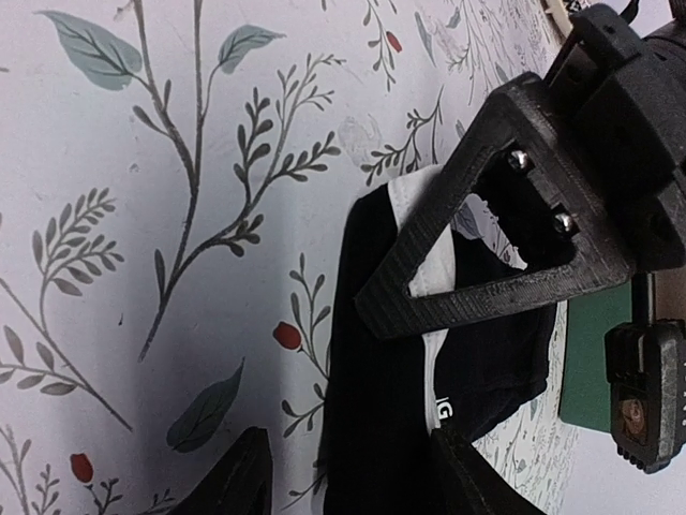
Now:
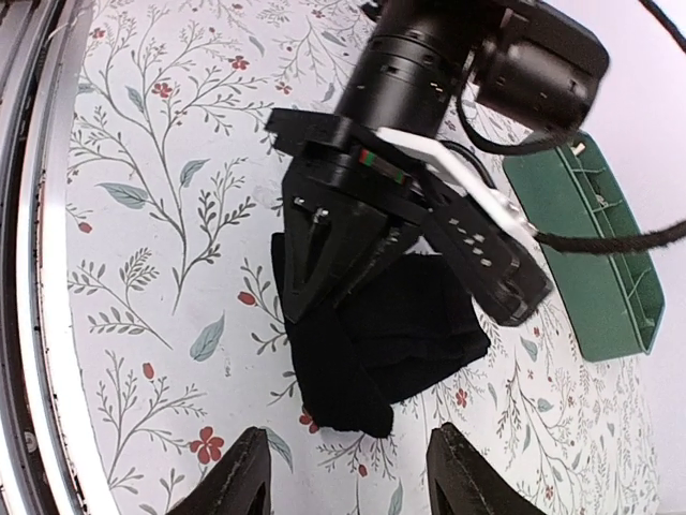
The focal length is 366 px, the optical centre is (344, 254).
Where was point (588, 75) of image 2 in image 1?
moved
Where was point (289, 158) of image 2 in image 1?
[400, 89]
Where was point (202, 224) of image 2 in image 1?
[238, 164]
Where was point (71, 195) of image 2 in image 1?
out of view
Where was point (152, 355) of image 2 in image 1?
[91, 440]
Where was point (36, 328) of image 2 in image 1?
out of view
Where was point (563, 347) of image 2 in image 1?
[551, 403]
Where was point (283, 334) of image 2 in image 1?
[326, 402]
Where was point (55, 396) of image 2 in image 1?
out of view
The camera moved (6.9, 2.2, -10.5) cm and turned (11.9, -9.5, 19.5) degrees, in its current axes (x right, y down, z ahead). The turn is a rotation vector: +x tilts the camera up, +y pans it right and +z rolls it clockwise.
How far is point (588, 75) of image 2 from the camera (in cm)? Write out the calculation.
Same point in image 1: it moved, so can't triangulate
Depth ≈ 14.5 cm
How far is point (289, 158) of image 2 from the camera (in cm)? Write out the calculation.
Same point in image 1: (400, 89)
Lens distortion: too large to triangulate
Depth ≈ 26.1 cm
